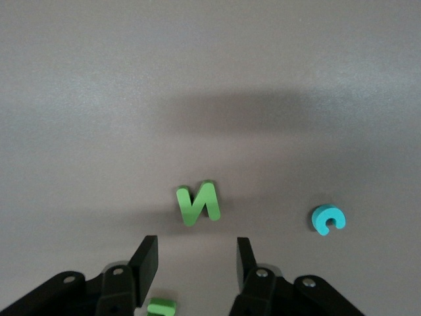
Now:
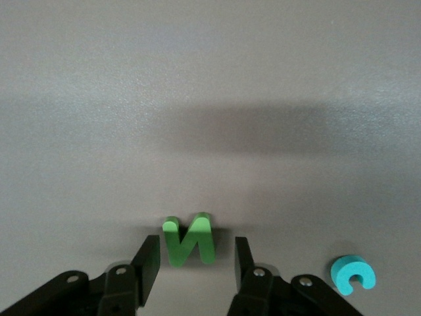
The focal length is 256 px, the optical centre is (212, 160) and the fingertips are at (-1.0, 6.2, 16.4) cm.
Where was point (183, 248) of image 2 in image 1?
[194, 209]
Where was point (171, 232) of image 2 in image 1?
[183, 197]
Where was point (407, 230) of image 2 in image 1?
[368, 181]
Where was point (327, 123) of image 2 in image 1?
[302, 100]
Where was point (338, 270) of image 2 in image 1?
[317, 216]
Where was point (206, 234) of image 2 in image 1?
[212, 196]
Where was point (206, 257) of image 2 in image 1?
[213, 215]
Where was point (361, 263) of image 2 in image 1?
[334, 208]
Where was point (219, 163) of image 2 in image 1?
[218, 139]
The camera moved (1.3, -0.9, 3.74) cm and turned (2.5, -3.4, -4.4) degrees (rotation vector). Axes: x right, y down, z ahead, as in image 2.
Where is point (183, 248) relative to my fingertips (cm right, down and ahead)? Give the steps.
Match in image 1: (194, 209)
Lens distortion: small
Corrected for the turn = (194, 209) rotated by (-2.5, 3.4, 4.4) degrees = (205, 220)
Shift in y = 220 - 248 = -28 px
Pixels from centre = 220 - 160 = 60 px
Depth = (focal length * move down - pixels from centre * move ahead) / shift = (256 * (-0.9) - 60 * 3.74) / (-28) = (-230.4 - 224.4) / (-28) = -454.8 / (-28) = 16.2 cm
Right of the camera = (x - centre x) * depth / focal length = (183 - 212) * 16.2 / 256 = -1.8 cm
Down from the camera = (y - centre y) * depth / focal length = (248 - 160) * 16.2 / 256 = 5.6 cm
From the fingertips = (right, down, depth) - fingertips = (-1.8, 5.6, 16.2) - (-1.0, 6.2, 16.4) = (-0.8, -0.6, -0.2) cm
Is that point where the fingertips would close? yes
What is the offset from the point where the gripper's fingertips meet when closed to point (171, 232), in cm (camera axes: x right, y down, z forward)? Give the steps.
Match in image 1: (183, 197)
Lens distortion: small
Corrected for the turn = (183, 197) rotated by (-2.5, 3.4, 4.4) degrees = (195, 206)
Shift in y = 206 - 232 = -26 px
Pixels from centre = 206 - 160 = 46 px
Depth = (focal length * move down - pixels from centre * move ahead) / shift = (256 * (-0.9) - 46 * 3.74) / (-26) = (-230.4 - 172.04) / (-26) = -402.44 / (-26) = 15.5 cm
Right of the camera = (x - centre x) * depth / focal length = (171 - 212) * 15.5 / 256 = -2.5 cm
Down from the camera = (y - centre y) * depth / focal length = (232 - 160) * 15.5 / 256 = 4.4 cm
From the fingertips = (right, down, depth) - fingertips = (-2.5, 4.4, 15.5) - (-1.0, 6.2, 16.4) = (-1.5, -1.8, -0.9) cm
Is that point where the fingertips would close? no
